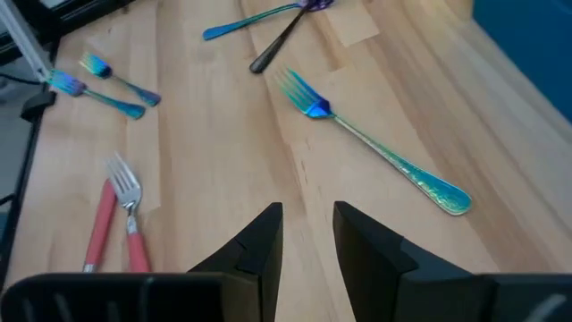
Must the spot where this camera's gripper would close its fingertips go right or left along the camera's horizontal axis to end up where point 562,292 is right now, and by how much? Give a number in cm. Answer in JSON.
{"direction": "right", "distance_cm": 2.4}

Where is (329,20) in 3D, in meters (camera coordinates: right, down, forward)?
(0.053, -0.168, 0.338)

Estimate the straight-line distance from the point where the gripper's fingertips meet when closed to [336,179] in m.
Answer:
0.143

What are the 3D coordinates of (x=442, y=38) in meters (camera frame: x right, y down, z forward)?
(0.155, -0.122, 0.281)

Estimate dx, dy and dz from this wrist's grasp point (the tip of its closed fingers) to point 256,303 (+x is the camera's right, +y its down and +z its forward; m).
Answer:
(-0.015, 0.007, -0.056)

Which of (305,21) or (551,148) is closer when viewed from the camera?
(551,148)

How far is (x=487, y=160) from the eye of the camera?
0.721ft

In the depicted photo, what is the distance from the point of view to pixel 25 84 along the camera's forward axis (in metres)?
0.477

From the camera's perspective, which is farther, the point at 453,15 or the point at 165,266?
the point at 453,15

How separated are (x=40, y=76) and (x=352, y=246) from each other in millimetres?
576

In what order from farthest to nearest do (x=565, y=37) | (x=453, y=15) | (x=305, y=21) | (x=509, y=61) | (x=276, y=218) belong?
(x=305, y=21), (x=453, y=15), (x=509, y=61), (x=565, y=37), (x=276, y=218)

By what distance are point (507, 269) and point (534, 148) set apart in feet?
0.310

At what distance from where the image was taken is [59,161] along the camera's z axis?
0.366 meters

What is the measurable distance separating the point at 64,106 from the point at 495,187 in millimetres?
526

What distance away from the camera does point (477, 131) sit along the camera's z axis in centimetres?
23.1

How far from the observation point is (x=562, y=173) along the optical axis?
20.1 cm

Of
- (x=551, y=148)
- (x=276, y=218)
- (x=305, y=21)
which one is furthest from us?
(x=305, y=21)

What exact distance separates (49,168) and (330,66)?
368mm

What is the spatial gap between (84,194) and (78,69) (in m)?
0.244

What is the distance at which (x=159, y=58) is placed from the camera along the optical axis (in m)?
0.402

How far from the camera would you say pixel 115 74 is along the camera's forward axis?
0.415 meters

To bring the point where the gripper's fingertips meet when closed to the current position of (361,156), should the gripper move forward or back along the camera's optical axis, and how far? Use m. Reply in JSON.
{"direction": "forward", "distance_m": 0.142}

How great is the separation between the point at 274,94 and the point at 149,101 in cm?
16.7

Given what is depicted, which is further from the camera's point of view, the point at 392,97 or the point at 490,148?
the point at 392,97

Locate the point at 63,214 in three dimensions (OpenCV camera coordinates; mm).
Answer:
(-247, 57, 322)

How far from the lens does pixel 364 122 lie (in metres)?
0.265

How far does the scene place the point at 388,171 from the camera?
0.238 metres
